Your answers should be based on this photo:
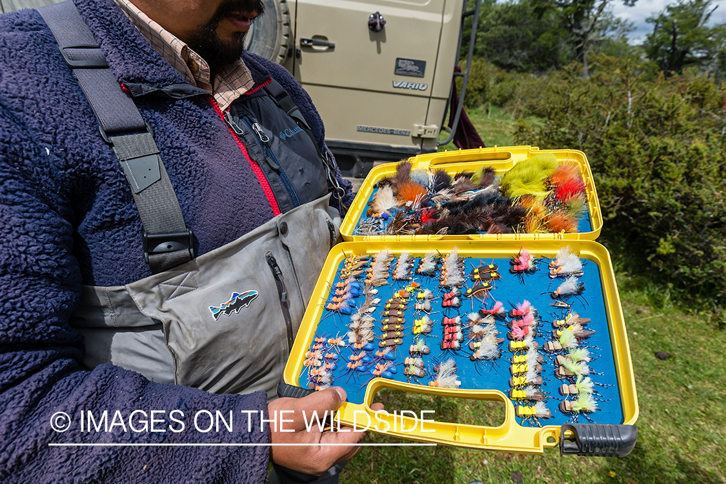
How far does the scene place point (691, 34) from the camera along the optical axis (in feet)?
95.6

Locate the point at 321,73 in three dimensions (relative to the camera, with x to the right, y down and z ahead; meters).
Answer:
(-0.42, -1.67, 3.80)

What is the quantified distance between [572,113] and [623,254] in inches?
81.7

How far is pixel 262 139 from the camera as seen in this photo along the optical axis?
1.46 metres

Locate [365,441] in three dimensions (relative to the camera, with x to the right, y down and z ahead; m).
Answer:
(0.02, 1.38, 2.64)

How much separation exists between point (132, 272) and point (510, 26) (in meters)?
51.7

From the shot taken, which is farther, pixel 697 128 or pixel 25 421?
pixel 697 128

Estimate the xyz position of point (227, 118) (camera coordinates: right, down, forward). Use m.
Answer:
(-0.49, -0.45, 1.39)

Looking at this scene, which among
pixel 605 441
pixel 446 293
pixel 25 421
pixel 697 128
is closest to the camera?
pixel 25 421

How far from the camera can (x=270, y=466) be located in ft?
3.66

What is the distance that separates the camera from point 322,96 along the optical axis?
154 inches

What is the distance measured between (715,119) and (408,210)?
171 inches

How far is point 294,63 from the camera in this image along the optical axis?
12.3 ft

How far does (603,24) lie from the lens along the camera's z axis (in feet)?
117

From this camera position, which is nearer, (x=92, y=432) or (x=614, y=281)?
(x=92, y=432)

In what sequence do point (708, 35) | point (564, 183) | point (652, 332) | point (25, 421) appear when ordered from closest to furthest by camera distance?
point (25, 421) → point (564, 183) → point (652, 332) → point (708, 35)

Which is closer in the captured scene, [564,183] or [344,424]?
[344,424]

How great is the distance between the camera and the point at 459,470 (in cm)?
252

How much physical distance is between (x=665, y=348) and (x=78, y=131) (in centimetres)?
421

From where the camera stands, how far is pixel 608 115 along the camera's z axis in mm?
4703

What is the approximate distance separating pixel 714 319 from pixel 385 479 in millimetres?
3266

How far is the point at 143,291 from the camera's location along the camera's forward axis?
1.11 meters

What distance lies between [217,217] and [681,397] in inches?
139
